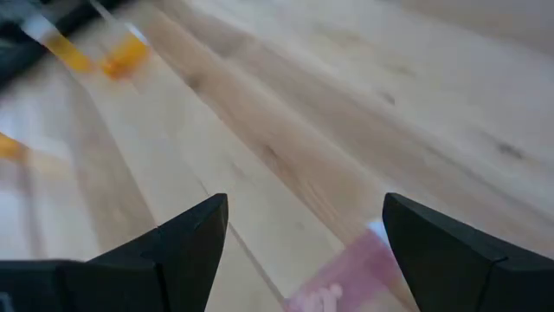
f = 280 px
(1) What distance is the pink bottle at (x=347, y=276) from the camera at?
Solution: 14.7cm.
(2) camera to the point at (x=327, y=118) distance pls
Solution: 20.2cm.
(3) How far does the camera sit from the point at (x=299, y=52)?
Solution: 24.6cm.
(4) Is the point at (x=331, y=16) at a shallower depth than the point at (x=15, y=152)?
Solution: Yep.
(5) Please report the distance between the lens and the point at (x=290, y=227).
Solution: 17.1cm.
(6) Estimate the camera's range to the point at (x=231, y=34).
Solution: 29.6cm.
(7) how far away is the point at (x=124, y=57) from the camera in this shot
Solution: 32.4cm.
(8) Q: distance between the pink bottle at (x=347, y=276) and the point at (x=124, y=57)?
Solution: 33.4cm.
